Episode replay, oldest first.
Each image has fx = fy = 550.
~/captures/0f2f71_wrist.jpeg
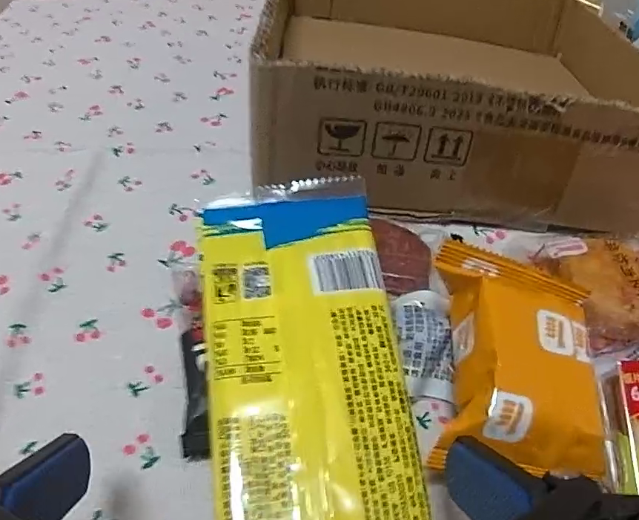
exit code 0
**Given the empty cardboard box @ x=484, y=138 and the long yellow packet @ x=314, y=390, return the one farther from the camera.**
the empty cardboard box

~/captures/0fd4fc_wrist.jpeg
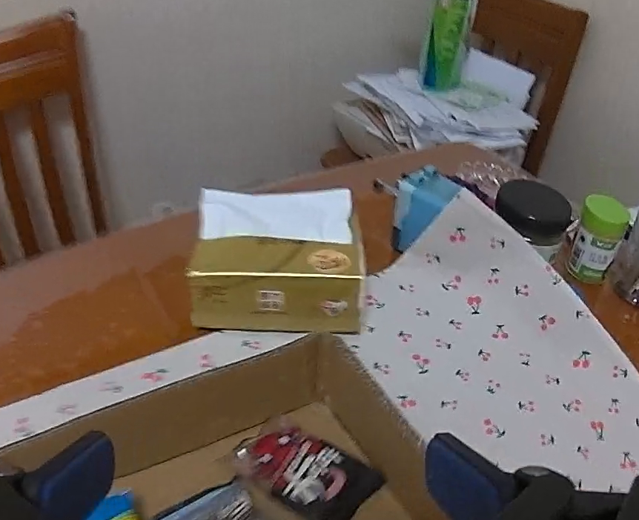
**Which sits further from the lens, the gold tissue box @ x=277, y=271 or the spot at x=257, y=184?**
the spot at x=257, y=184

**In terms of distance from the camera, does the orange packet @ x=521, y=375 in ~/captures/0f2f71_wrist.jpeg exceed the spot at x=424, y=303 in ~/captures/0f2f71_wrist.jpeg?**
no

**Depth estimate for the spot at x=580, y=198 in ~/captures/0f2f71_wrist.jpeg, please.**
roughly 25.7 centimeters

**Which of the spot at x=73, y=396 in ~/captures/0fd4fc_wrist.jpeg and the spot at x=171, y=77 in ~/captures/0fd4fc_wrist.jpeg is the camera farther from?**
the spot at x=171, y=77 in ~/captures/0fd4fc_wrist.jpeg

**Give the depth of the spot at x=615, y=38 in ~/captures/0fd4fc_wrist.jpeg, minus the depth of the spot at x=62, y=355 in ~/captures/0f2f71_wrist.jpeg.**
83.0 centimeters

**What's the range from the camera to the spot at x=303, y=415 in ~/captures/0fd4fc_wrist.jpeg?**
roughly 35.8 centimeters

